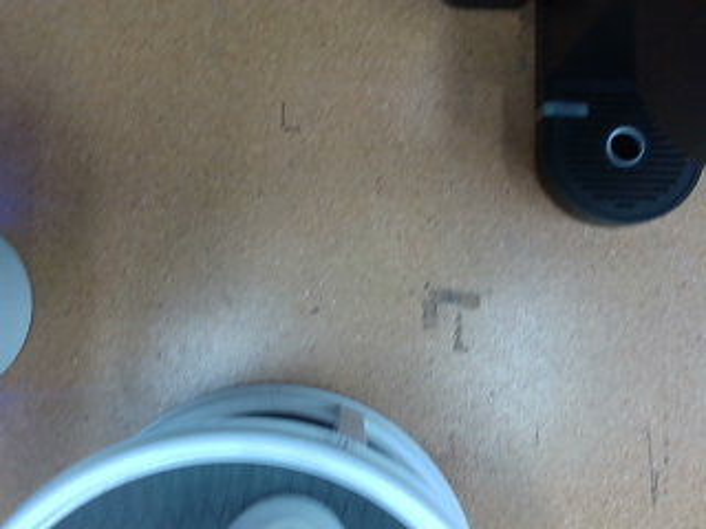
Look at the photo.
please estimate depth for the surface at x=217, y=162
Roughly is fine. -> about 529 mm
Camera distance of the surface at x=71, y=384? Roughly is fine. -> about 516 mm
Depth reading at the surface at x=20, y=307? Roughly is fine. -> about 511 mm
Would the surface at x=488, y=175 be more than 200 mm from the camera in this shot? -> yes
Tell me the distance from the viewpoint to the surface at x=239, y=325. Roughly is fine. -> about 520 mm
distance from the surface at x=420, y=203 to the surface at x=488, y=175? Roughly is fine. -> about 58 mm
Tell me the distance between the surface at x=20, y=307 and the surface at x=157, y=278. Roughly is fine. -> about 101 mm
